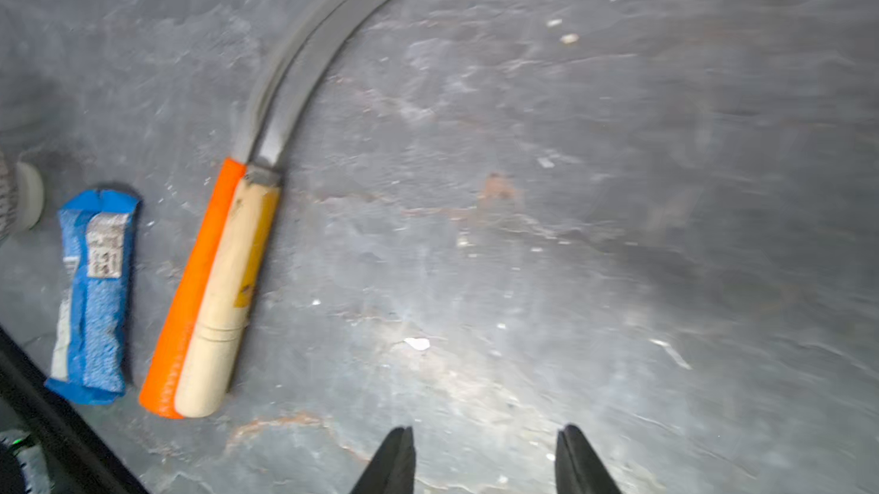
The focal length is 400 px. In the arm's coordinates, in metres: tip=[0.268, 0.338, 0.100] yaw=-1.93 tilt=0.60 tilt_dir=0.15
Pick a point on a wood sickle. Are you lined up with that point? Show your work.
Wood sickle: pixel (228, 297)
Where the gripper would land if lowered straight down: (550, 353)
Gap right in the picture: about -0.170 m
Gap up in the picture: about 0.018 m
Picture right, in the arm's axes = (cos(yaw), sin(yaw)) = (cos(-1.93), sin(-1.93)) = (-0.352, -0.936)
Picture up, in the arm's axes = (-sin(yaw), cos(yaw)) = (0.936, -0.352)
Move = gap right * picture right + gap up * picture up = -0.170 * (-0.352, -0.936) + 0.018 * (0.936, -0.352) = (0.077, 0.153) m
New position = tip + move = (0.268, 0.338) + (0.077, 0.153) = (0.345, 0.491) m
Length of the move = sqrt(0.077^2 + 0.153^2) = 0.171 m
Lined up (within 0.02 m)? 0.171 >= 0.02, so no
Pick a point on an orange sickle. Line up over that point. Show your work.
Orange sickle: pixel (185, 309)
Where the gripper would land if lowered straight down: (550, 353)
Gap right in the picture: about -0.205 m
Gap up in the picture: about 0.011 m
Picture right, in the arm's axes = (cos(yaw), sin(yaw)) = (cos(-1.93), sin(-1.93)) = (-0.352, -0.936)
Picture up, in the arm's axes = (-sin(yaw), cos(yaw)) = (0.936, -0.352)
Move = gap right * picture right + gap up * picture up = -0.205 * (-0.352, -0.936) + 0.011 * (0.936, -0.352) = (0.082, 0.188) m
New position = tip + move = (0.268, 0.338) + (0.082, 0.188) = (0.350, 0.526) m
Length of the move = sqrt(0.082^2 + 0.188^2) = 0.205 m
Lined up to begin with (within 0.02 m)? 0.205 >= 0.02, so no
